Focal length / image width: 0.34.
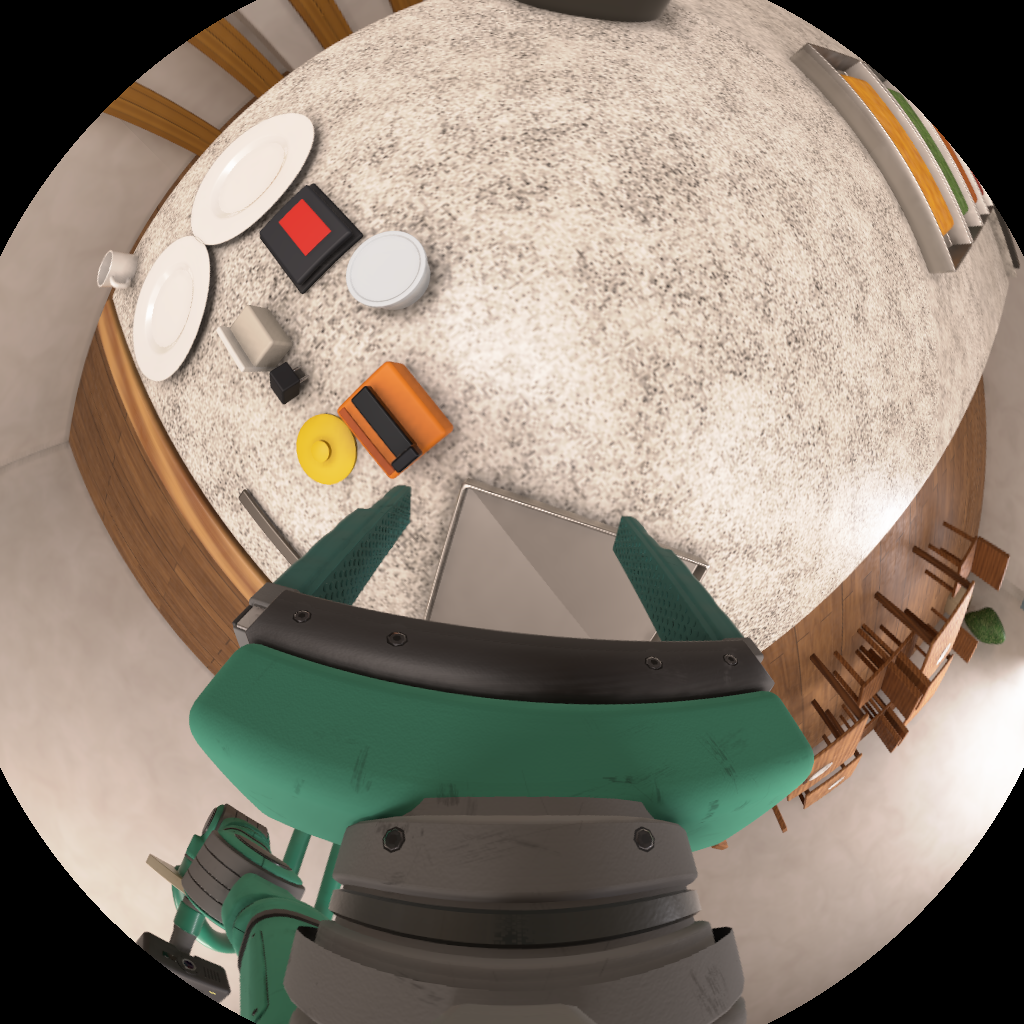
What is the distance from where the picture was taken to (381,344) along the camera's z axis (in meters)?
0.358

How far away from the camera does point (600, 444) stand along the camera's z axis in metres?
0.399

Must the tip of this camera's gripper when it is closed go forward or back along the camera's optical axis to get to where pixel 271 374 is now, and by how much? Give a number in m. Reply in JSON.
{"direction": "forward", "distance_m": 0.113}

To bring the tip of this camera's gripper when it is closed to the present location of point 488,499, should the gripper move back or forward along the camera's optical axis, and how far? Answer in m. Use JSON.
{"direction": "forward", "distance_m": 0.213}

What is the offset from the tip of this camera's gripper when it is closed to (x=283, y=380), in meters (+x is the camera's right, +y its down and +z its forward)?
(-0.276, -0.162, 0.122)

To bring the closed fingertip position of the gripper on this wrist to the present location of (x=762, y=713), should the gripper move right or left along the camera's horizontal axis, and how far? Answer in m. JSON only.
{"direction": "right", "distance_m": 0.053}

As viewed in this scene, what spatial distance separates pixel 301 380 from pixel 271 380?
0.041 m

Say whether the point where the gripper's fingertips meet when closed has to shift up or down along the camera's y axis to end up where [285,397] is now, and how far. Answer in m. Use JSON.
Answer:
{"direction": "up", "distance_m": 0.146}

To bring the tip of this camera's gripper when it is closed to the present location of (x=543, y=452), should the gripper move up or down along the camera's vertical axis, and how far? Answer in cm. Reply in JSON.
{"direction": "up", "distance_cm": 7.5}

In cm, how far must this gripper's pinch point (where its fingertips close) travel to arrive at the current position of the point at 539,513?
22.2

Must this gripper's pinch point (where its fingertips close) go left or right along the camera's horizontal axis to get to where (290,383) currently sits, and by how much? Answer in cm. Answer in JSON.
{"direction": "left", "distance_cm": 26.8}

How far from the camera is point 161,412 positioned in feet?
1.212

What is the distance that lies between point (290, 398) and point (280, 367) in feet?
0.147

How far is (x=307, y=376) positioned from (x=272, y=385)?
48mm

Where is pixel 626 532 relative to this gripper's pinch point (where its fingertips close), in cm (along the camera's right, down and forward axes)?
(6.4, 0.8, -1.6)

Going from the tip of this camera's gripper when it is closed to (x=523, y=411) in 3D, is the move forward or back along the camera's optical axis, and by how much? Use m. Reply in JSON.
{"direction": "forward", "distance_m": 0.179}

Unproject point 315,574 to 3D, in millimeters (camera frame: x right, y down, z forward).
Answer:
(-65, 21, 100)

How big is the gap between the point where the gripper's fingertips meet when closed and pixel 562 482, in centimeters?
22.0

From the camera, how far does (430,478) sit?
0.416 meters

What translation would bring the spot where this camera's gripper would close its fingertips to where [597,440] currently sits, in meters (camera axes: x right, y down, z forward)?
(0.100, -0.090, 0.189)
